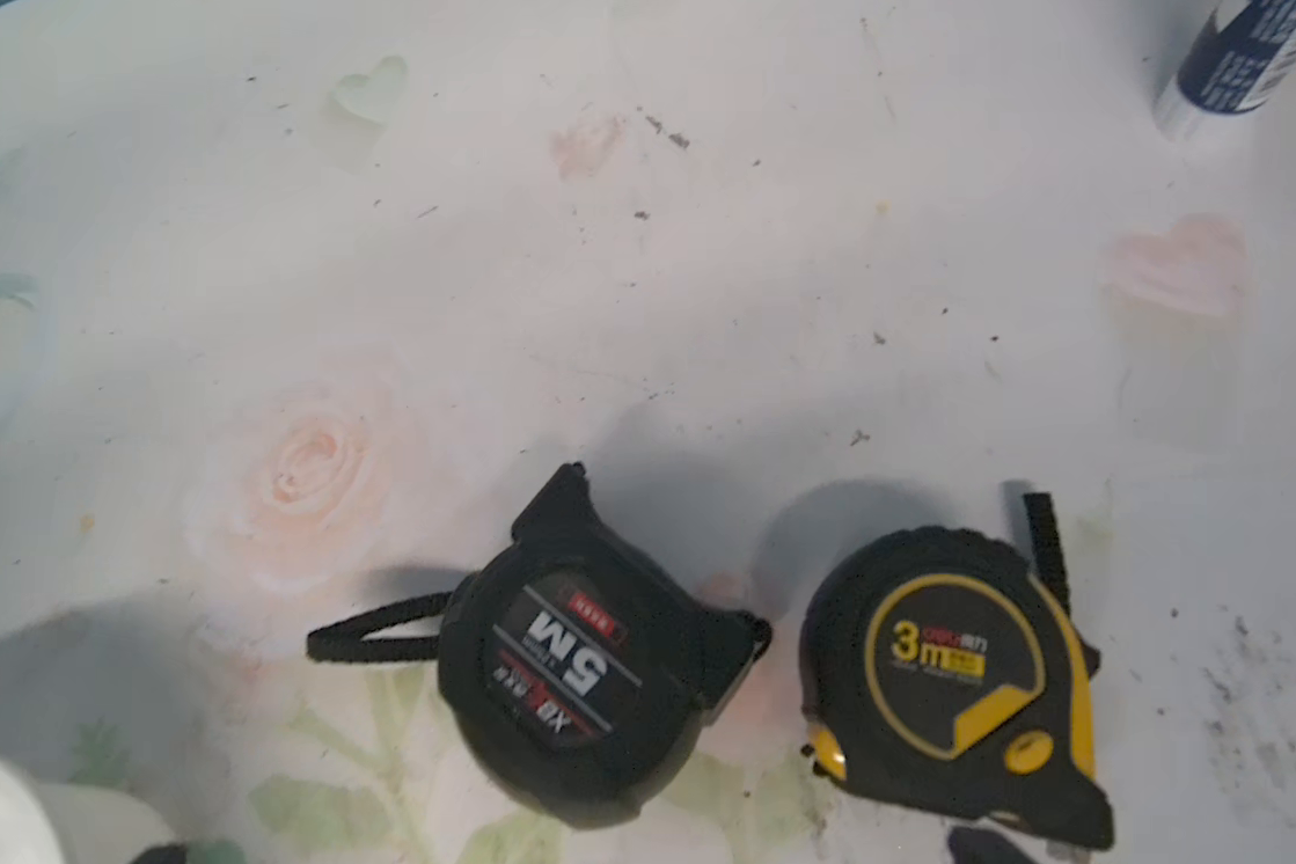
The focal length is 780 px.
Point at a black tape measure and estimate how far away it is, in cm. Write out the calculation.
Position in the image: (945, 656)
Endpoints: (811, 696), (1093, 669)
Apparent span = sqrt((1093 - 811)**2 + (696 - 669)**2) = 283 px
Real span ~ 6.1 cm
Distance from the camera = focal length * real span / apparent span = 780 * 6.1 / 283 = 16.8 cm
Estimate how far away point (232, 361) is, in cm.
30.0
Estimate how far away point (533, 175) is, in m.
0.30
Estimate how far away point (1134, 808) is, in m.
0.19
